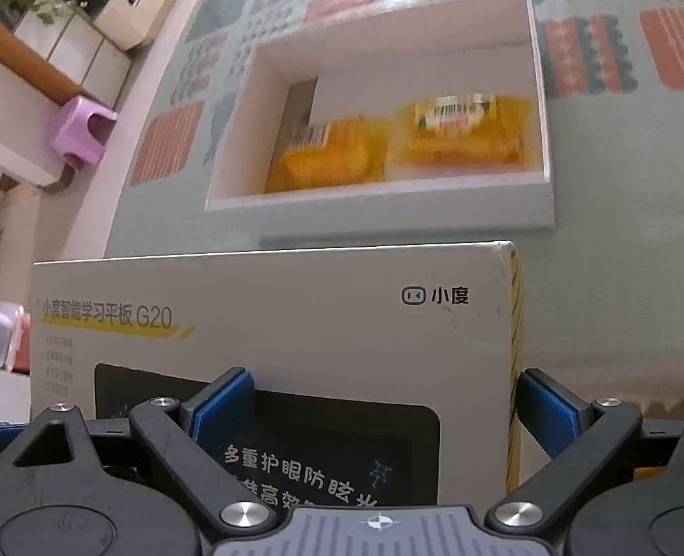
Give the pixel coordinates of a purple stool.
column 83, row 128
